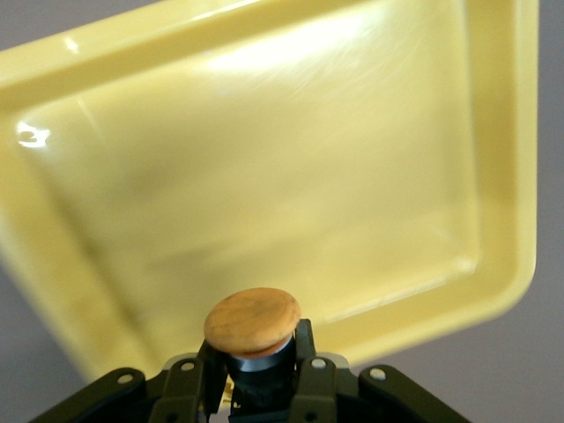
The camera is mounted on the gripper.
**If you measured from the camera, would the yellow-capped button near x=253, y=324 or the spot at pixel x=471, y=380 be closer? Answer in a sentence.**
The yellow-capped button near x=253, y=324 is nearer the lens.

**the depth at the spot at pixel x=387, y=240 (cm)? Tell me briefly.**
Estimated at 25.6cm.

**Find out if the spot at pixel x=396, y=17 is farther than 13cm from the camera
Return a boolean.**
True

**Tell me the distance between the yellow-capped button near x=253, y=324 and the spot at pixel x=162, y=336. I need it in cm. Tell me briefly.**
Somewhere around 16.2cm.

